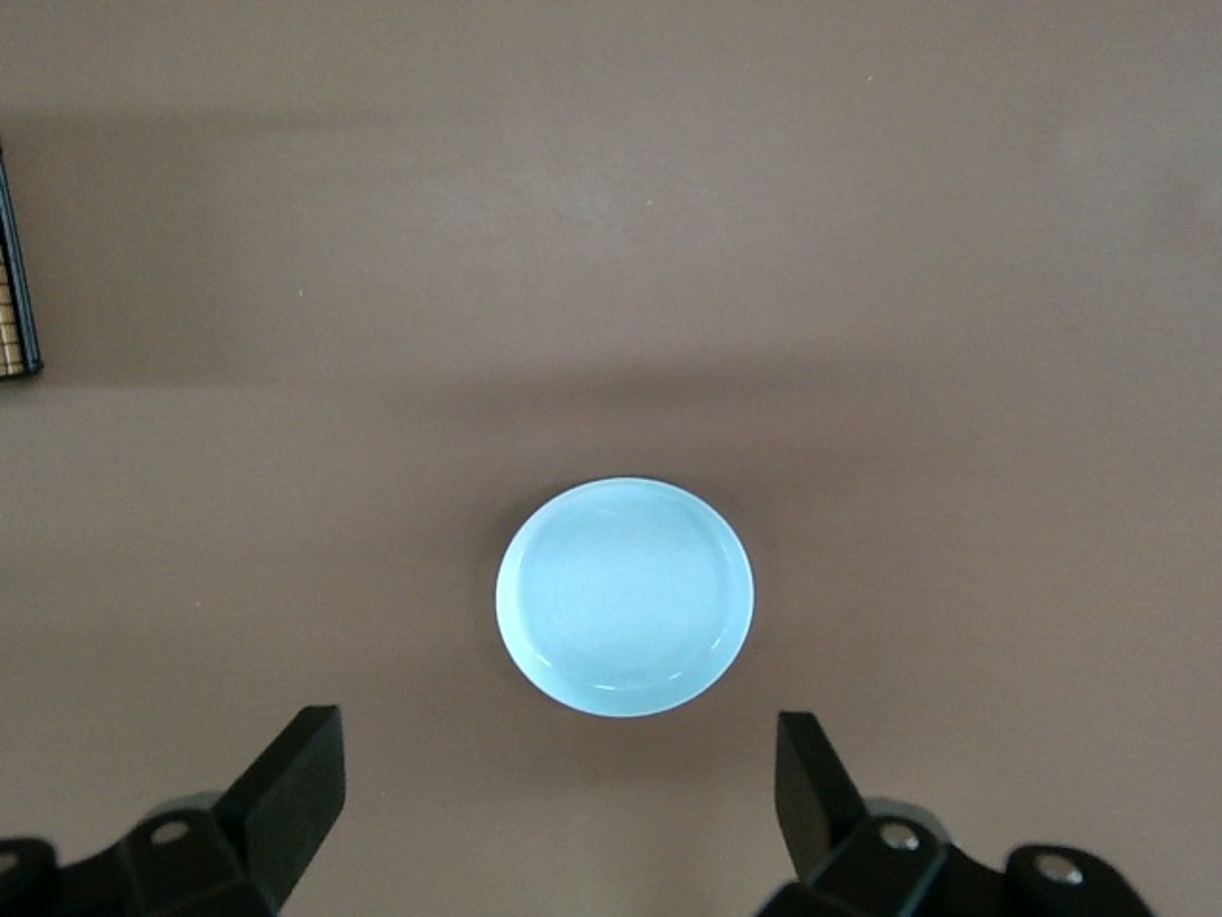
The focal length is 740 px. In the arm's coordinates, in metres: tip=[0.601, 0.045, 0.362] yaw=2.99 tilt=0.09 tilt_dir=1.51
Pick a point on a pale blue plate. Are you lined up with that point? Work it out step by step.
Pale blue plate: at (625, 593)
Where the gripper would land: (591, 442)
Error right in the image ≈ 0.023 m
Error up in the image ≈ -0.113 m
Image right, in the arm's axes = (cos(yaw), sin(yaw)) = (cos(2.99), sin(2.99)) = (-0.989, 0.151)
Image up, in the arm's axes = (-sin(yaw), cos(yaw)) = (-0.151, -0.989)
Move = error right × image right + error up × image up = 0.023 × (-0.989, 0.151) + (-0.113) × (-0.151, -0.989) = (-0.006, 0.115) m
Goal = tip + move = (0.601, 0.045) + (-0.006, 0.115) = (0.595, 0.160) m
Length of the move = √((-0.006)² + 0.115²) = 0.115 m
Lined up (within 0.02 m)? 0.115 ≥ 0.02, so no
